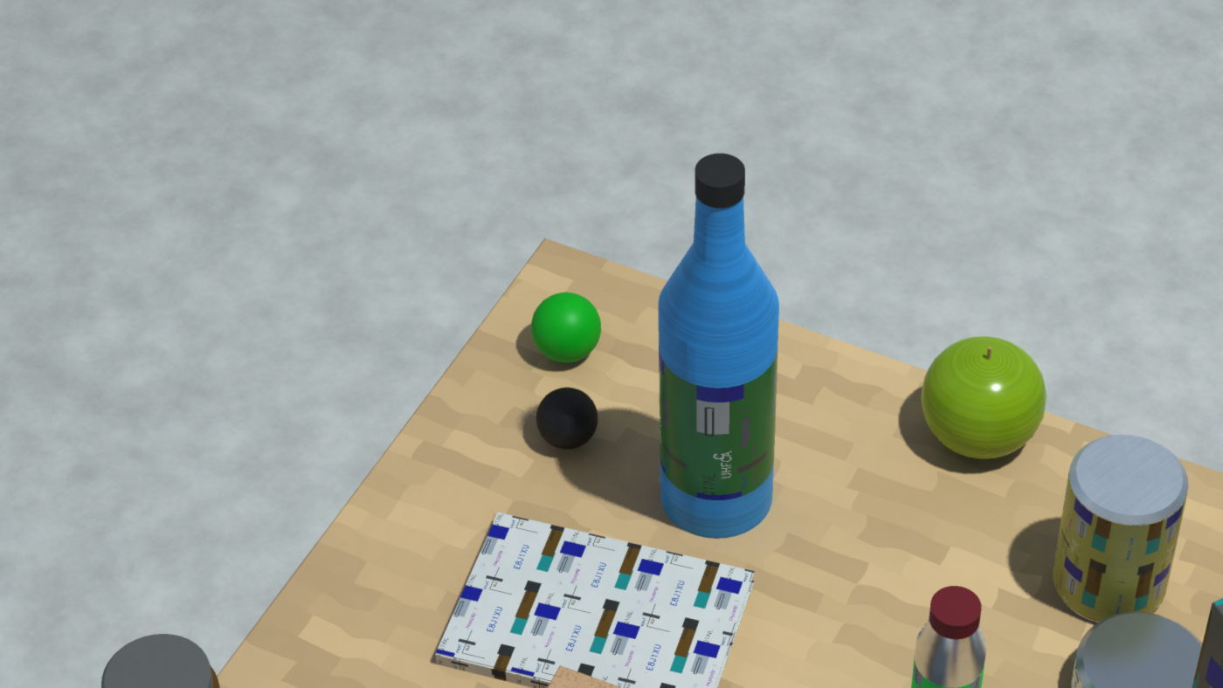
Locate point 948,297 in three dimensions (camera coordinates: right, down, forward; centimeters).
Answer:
(38.7, -5.4, 299.1)

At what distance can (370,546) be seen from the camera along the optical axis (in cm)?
174.3

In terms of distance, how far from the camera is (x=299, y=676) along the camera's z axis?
167.1 cm

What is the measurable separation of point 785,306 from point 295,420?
22.62 inches

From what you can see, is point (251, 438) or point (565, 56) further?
point (565, 56)

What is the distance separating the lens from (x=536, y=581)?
1705 mm

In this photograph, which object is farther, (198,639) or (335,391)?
(335,391)

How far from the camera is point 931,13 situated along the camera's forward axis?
3.339 m

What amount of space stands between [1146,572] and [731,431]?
27.6 centimetres

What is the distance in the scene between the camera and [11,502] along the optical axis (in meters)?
2.812

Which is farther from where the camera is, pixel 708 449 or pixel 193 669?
pixel 708 449

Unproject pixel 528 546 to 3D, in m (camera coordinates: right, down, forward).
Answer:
(-0.055, 0.134, 1.726)

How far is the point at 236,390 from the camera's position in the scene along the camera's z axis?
291.6cm

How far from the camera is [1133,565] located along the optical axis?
163.5 cm

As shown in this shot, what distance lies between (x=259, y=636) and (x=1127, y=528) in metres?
0.560

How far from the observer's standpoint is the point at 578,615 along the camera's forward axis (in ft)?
5.528

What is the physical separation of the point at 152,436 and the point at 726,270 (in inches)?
55.86
